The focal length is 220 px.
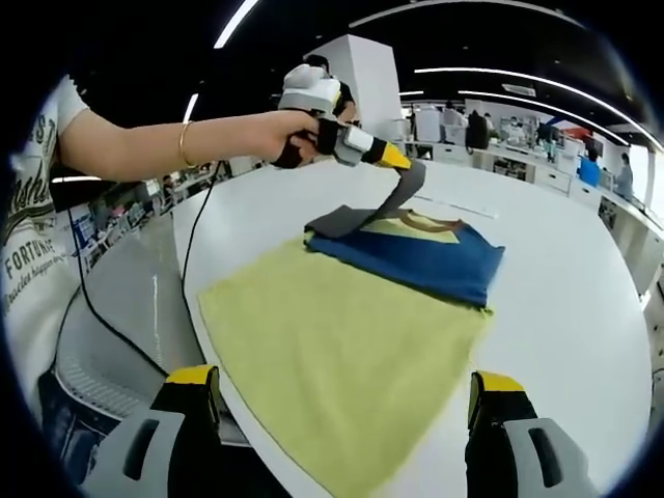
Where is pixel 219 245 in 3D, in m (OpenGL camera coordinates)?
(-0.293, 0.056, -0.472)

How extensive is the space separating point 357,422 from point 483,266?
0.264m

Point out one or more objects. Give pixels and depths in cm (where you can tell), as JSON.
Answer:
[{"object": "white table", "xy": [560, 311]}, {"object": "yellow template", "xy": [332, 363], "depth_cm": 19.7}]

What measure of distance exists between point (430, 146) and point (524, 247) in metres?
2.295

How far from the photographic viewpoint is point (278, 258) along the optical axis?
36.3 centimetres

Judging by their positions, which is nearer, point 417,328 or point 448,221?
point 417,328

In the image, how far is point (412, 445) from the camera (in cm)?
12.1

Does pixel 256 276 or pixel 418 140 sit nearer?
pixel 256 276

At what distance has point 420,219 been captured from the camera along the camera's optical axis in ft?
1.358

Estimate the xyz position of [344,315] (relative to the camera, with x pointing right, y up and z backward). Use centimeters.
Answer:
(0.4, -5.3, -24.1)

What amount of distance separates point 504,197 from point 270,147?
2.091 feet

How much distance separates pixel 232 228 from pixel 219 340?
0.396 metres

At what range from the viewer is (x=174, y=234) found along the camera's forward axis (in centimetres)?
65.7

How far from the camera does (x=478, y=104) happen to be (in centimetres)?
367.3

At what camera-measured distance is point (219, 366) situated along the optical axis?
210 millimetres

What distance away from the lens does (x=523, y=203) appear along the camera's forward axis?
45.7cm

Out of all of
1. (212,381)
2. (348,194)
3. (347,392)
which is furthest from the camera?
(348,194)

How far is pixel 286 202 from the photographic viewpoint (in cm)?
64.3
